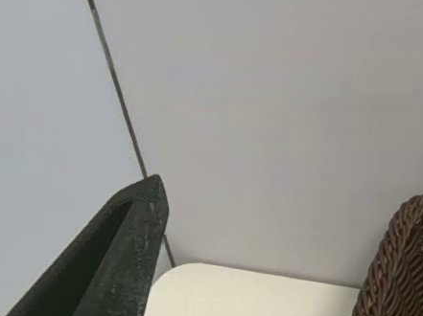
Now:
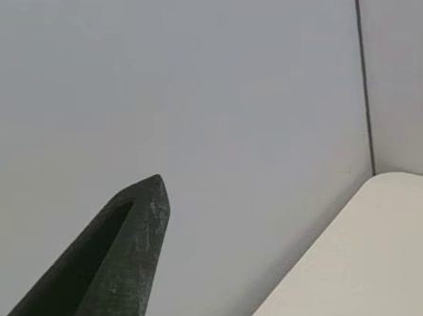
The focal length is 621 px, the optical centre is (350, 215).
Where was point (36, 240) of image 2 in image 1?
out of view
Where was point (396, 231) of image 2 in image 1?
out of view
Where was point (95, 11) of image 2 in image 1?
out of view
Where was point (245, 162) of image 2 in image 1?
out of view
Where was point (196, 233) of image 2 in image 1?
out of view
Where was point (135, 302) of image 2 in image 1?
on the gripper
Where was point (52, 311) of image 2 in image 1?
on the gripper
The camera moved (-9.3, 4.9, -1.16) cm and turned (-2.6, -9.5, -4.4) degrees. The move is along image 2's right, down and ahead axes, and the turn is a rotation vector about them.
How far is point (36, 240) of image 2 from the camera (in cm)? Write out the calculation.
In image 1: out of view, so can't triangulate
Depth ≈ 29.4 cm
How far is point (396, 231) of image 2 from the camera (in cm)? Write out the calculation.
In image 1: out of view, so can't triangulate
Depth ≈ 51.5 cm
